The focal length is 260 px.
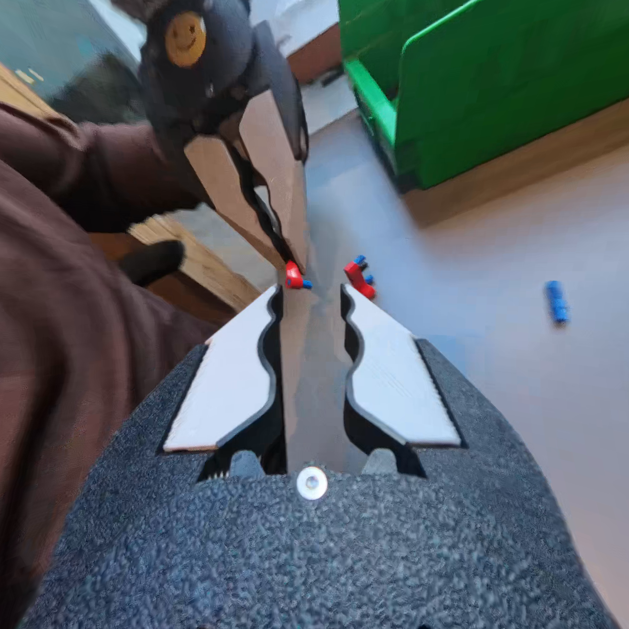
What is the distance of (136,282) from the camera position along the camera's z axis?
1.377 feet

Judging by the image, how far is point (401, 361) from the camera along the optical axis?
0.086 metres

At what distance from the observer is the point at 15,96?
17.09 inches

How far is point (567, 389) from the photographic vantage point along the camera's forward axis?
0.125m

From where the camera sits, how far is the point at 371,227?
0.229 metres

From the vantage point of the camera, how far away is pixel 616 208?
0.500 ft

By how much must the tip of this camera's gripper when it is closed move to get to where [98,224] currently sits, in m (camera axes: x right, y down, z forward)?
(-0.299, -0.111, 0.214)

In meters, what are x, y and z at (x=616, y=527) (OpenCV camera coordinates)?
(0.116, 0.082, 0.101)

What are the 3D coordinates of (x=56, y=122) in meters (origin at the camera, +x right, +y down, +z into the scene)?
(-0.299, -0.223, 0.306)

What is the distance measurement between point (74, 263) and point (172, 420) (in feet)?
0.803

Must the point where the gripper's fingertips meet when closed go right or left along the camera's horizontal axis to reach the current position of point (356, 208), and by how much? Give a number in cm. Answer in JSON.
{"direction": "right", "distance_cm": 4.0}

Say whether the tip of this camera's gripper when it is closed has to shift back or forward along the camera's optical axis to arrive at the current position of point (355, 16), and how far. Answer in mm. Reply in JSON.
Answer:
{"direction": "forward", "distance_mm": 112}

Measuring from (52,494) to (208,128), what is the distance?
0.823 feet

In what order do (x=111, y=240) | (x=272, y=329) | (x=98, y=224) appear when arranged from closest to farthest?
1. (x=272, y=329)
2. (x=98, y=224)
3. (x=111, y=240)

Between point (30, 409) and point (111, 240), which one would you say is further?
point (111, 240)

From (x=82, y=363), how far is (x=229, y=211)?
0.169 metres

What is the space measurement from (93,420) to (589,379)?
0.300m

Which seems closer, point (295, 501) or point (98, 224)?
point (295, 501)

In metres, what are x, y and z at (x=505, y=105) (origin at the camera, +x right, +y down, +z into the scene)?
(0.125, -0.136, 0.172)

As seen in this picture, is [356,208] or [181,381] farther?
[356,208]

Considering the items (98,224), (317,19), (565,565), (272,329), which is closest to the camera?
(565,565)

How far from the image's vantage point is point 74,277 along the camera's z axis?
0.223 metres

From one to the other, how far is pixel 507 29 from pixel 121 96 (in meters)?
4.673

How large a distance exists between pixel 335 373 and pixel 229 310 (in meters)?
0.674

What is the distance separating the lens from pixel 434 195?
0.706 ft

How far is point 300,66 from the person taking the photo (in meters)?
0.310

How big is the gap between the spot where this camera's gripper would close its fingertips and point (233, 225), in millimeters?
65
